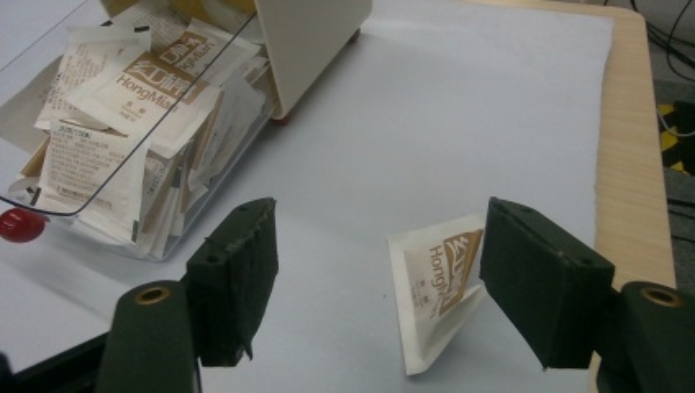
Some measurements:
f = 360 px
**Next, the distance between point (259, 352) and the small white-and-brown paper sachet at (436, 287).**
Around 0.083 m.

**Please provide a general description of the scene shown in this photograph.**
Two dark gripper fingers extend over a table with a white covering, and a single white-and-brown sachet lies between them. At the upper left, a clear-sided container with a red knob is filled with many similar sachets. Dark cables are visible beyond the wooden edge of the table at the right.

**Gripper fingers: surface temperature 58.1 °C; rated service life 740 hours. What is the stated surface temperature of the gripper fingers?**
The stated surface temperature of the gripper fingers is 58.1 °C.

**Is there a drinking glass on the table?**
No, there is no drinking glass on the table.

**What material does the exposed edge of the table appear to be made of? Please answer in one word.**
Wood.

